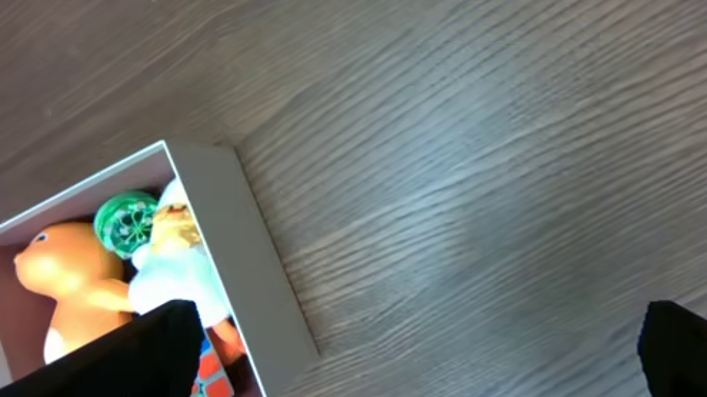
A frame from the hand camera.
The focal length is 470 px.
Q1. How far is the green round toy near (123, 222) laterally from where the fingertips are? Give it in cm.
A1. 23.8 to the left

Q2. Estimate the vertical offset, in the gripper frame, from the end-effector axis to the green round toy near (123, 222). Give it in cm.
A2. 13.3 down

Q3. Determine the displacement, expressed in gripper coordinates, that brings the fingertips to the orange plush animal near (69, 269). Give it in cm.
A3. 27.1 to the left, 15.8 down, 21.8 forward

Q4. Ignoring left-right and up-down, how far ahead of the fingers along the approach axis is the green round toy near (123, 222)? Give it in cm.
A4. 24.7

